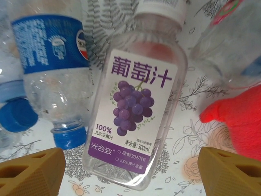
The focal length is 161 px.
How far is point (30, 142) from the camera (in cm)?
19.9
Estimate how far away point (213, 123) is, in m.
0.156
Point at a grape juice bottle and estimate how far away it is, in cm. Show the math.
Location: (136, 110)
Edge pixels: (100, 78), (177, 100)
Span in pixels = √((177 − 100)² + (100 − 78)²) = 80 px
True span ≈ 6.3 cm
Distance = focal length × true span / span in pixels = 161 × 6.3 / 80 = 12.7 cm
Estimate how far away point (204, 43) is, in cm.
11.9
